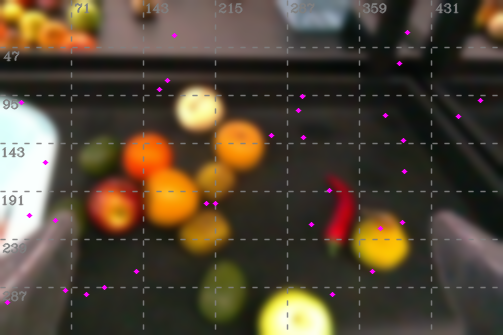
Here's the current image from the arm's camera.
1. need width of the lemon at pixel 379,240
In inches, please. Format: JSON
{"value_in": 3.1}
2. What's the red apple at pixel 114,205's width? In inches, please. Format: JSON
{"value_in": 3.2}
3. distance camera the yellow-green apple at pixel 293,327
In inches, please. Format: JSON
{"value_in": 19.2}
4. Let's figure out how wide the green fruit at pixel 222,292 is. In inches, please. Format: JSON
{"value_in": 2.4}
